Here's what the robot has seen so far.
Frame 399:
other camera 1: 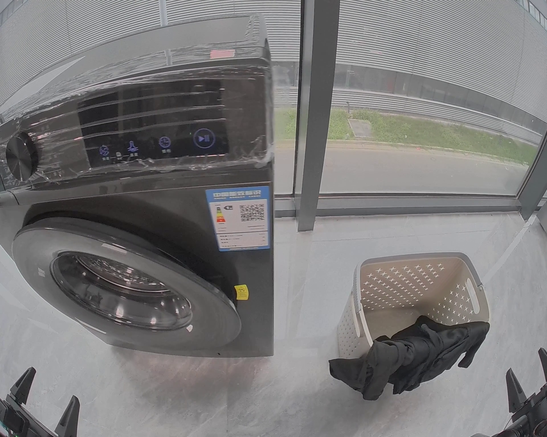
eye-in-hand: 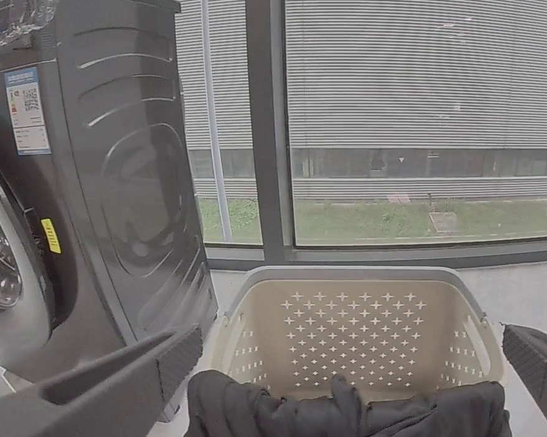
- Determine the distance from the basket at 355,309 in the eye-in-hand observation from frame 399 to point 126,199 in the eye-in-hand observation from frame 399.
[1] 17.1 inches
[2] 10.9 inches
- 1
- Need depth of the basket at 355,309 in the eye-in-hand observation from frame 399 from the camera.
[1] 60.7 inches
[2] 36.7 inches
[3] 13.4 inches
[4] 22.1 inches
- 4
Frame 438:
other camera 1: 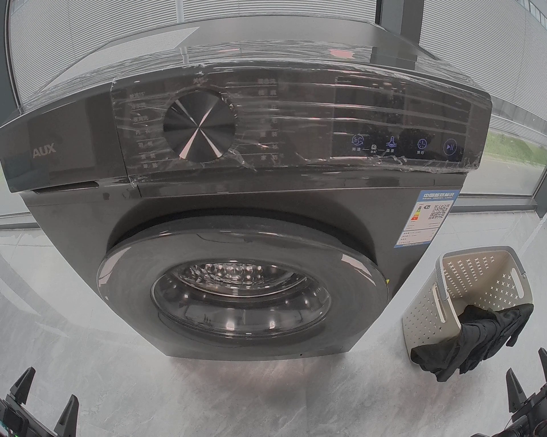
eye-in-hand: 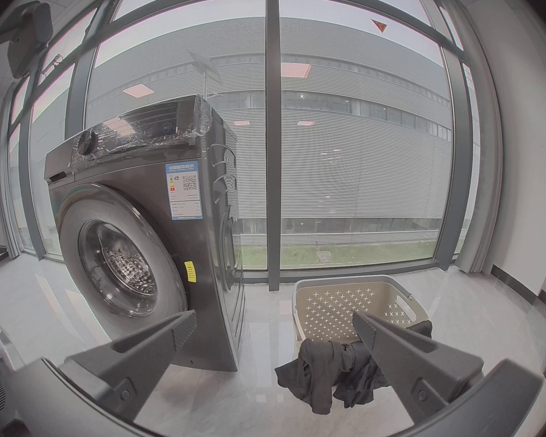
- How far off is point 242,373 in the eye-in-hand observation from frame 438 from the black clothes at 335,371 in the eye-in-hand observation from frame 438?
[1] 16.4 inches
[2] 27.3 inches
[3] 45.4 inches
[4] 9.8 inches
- 1
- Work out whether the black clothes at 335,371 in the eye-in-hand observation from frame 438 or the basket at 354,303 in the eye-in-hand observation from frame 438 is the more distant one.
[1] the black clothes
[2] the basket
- 2
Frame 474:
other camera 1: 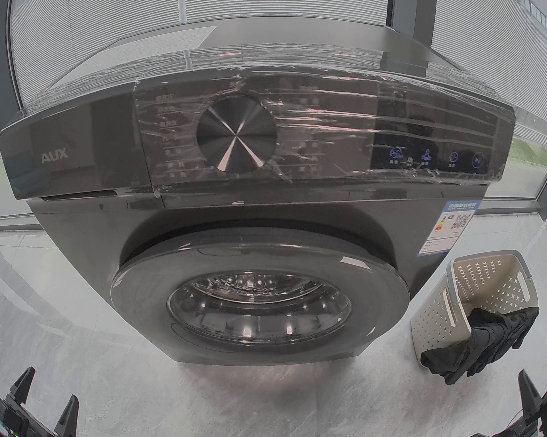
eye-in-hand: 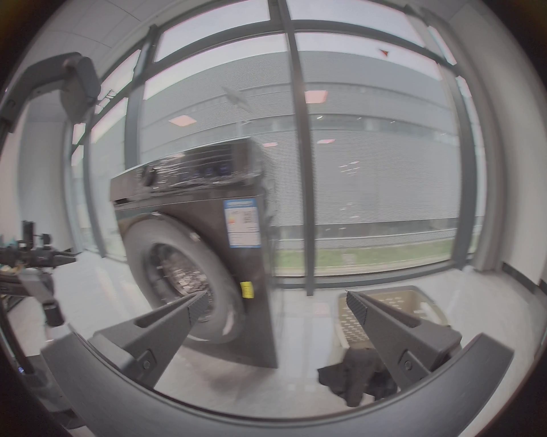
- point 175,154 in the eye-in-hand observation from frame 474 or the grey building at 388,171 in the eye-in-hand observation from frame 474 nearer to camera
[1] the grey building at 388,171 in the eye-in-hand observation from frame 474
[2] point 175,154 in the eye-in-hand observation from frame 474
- 2
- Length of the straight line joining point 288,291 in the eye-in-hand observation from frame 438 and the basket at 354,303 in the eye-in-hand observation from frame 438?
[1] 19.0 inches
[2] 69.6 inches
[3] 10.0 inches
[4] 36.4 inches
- 1
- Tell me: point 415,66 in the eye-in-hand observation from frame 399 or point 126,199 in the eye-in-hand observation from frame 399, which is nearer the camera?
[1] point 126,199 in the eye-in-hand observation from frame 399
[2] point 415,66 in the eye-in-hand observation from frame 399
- 1
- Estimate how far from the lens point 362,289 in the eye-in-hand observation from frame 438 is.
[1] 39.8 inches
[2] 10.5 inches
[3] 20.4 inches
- 3
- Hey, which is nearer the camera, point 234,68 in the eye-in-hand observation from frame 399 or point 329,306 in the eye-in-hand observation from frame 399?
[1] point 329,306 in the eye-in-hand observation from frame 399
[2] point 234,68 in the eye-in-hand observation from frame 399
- 1
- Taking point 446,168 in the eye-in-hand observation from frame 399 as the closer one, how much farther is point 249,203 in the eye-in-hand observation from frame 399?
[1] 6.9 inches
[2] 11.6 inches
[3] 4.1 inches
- 1
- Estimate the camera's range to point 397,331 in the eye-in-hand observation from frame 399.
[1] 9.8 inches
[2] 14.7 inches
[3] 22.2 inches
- 3
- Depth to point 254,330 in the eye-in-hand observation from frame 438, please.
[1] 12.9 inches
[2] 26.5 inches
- 2
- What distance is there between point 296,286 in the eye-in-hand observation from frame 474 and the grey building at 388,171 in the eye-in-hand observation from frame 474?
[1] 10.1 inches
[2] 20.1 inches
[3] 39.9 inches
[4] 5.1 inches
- 3
